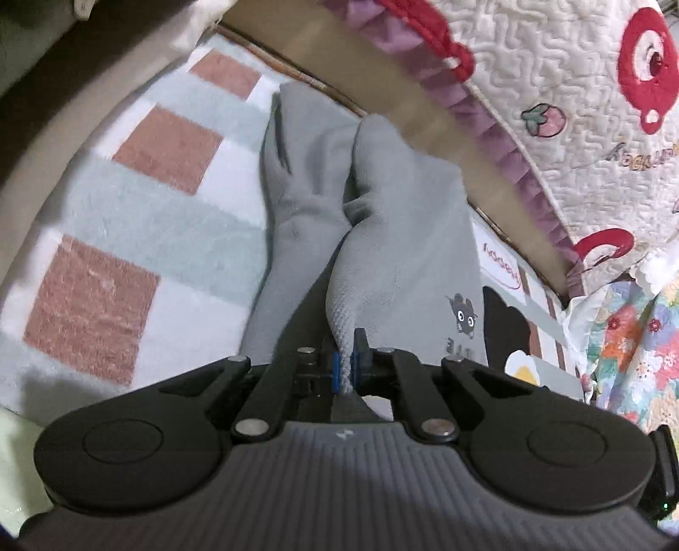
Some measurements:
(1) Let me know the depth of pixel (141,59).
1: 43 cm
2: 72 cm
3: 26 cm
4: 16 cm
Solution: 4
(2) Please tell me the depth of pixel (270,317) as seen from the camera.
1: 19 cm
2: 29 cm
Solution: 1
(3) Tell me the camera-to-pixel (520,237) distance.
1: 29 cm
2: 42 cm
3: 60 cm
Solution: 3
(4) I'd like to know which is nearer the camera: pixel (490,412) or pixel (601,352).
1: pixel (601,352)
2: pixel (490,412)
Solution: 2
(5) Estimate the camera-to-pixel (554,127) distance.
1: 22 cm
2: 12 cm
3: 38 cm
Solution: 3
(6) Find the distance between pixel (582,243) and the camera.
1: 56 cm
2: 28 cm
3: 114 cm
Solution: 1
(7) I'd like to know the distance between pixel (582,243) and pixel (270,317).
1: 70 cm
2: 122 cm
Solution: 1
